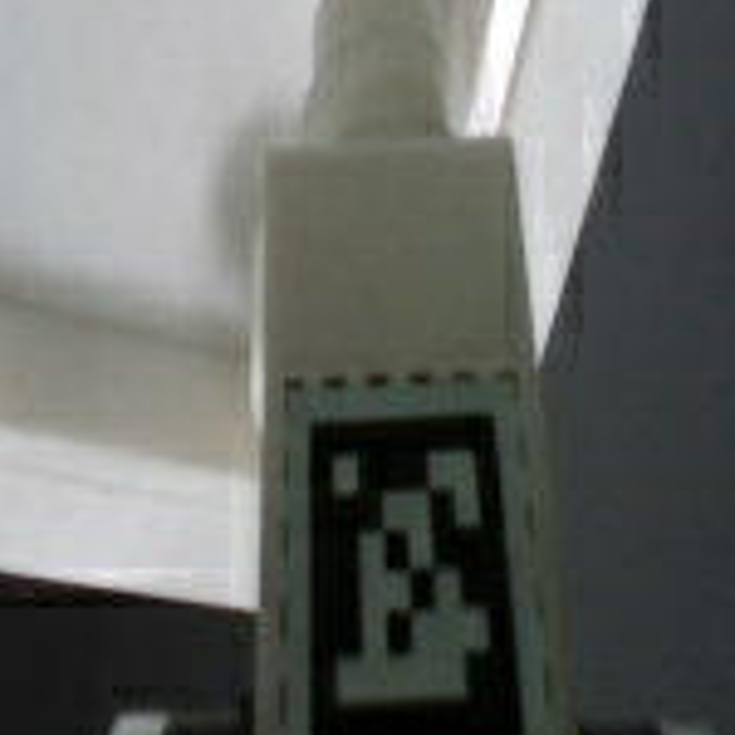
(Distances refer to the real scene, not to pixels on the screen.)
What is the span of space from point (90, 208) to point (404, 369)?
123 millimetres

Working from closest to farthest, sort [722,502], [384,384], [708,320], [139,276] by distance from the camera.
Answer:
[384,384]
[139,276]
[708,320]
[722,502]

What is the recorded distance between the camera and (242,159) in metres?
0.18

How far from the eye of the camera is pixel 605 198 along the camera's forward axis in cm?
19.9

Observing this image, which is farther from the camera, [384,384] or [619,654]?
[619,654]

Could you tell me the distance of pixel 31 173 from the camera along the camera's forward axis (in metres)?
0.18

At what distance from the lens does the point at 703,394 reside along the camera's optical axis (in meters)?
0.23

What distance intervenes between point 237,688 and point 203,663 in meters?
0.01

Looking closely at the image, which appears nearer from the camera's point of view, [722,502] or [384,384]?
[384,384]

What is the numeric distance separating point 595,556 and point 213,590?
12.4 cm

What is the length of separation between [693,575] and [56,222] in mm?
203

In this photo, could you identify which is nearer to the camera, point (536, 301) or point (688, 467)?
point (536, 301)

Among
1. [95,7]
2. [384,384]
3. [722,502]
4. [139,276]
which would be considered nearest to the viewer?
[384,384]

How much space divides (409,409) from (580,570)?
18.5cm

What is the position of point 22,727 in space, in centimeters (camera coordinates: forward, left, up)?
(24.9, 11.1, -6.5)

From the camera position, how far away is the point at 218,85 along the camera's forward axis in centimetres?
17.2

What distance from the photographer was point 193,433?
0.18 meters

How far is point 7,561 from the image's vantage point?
7.18 inches

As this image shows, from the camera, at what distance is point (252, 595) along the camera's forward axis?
0.20 metres

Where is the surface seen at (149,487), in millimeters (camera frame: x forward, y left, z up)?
(180, 51, -16)

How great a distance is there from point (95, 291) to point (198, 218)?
28 millimetres

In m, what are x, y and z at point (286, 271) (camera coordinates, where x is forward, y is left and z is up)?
(0.083, 0.009, 0.006)

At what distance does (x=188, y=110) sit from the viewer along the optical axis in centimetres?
17.4
